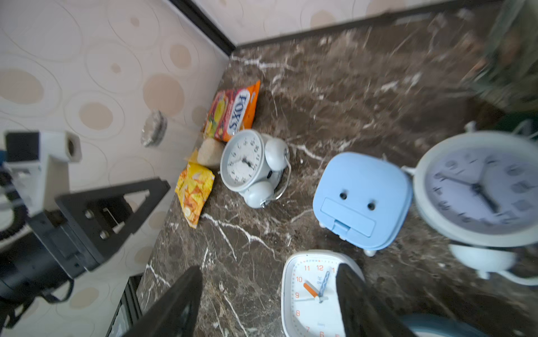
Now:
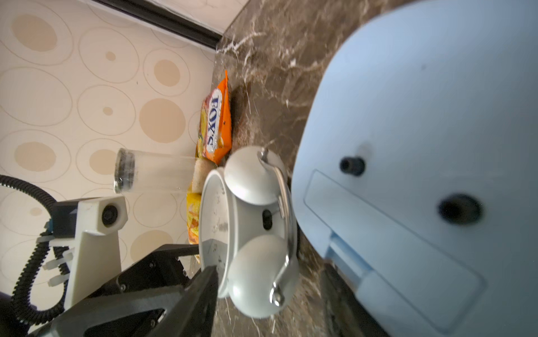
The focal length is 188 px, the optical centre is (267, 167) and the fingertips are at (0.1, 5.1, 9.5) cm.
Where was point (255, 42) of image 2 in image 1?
[286, 72]
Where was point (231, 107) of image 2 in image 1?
[256, 107]
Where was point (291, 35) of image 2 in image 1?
[321, 82]
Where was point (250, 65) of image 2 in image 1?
[279, 84]
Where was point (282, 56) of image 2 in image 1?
[313, 91]
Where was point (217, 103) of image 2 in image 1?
[245, 100]
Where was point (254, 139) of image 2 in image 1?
[279, 133]
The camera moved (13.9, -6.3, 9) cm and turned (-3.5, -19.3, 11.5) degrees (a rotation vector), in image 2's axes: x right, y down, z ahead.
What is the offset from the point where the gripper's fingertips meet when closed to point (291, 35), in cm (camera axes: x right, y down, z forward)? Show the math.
In image 1: (321, 82)
Lens distortion: small
Without the rotation = (321, 82) rotated by (3.5, 19.3, -11.5) degrees = (378, 34)
Parallax in x = 378 - 291 = 87 px
Pixels from centre = 378 - 267 = 111 px
Depth = (focal length × move right - pixels from centre × move ahead) / parallax = (188 × 13.9 - 111 × 9) / 87 = (2613.2 - 999) / 87 = 1614.2 / 87 = 18.6 cm
Right of the camera ≈ 2.3 cm
Down from the camera ≈ -12.1 cm
From the fingertips = (right, down, depth) - fingertips = (2.3, -12.1, 18.6) - (0.1, 5.1, 9.5) = (2.2, -17.2, 9.1) cm
Between the fingers? no
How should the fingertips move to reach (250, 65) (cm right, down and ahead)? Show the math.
In image 1: (279, 84)
Lens distortion: small
Without the rotation = (279, 84) rotated by (3.5, 19.3, -11.5) degrees = (327, 56)
Parallax in x = 327 - 250 = 77 px
Pixels from centre = 327 - 267 = 60 px
Depth = (focal length × move right - pixels from centre × move ahead) / parallax = (188 × 13.9 - 60 × 9) / 77 = (2613.2 - 540) / 77 = 2073.2 / 77 = 26.9 cm
Right of the camera ≈ -2.5 cm
Down from the camera ≈ -13.6 cm
From the fingertips = (right, down, depth) - fingertips = (-2.5, -13.6, 26.9) - (0.1, 5.1, 9.5) = (-2.6, -18.7, 17.4) cm
Between the fingers? no
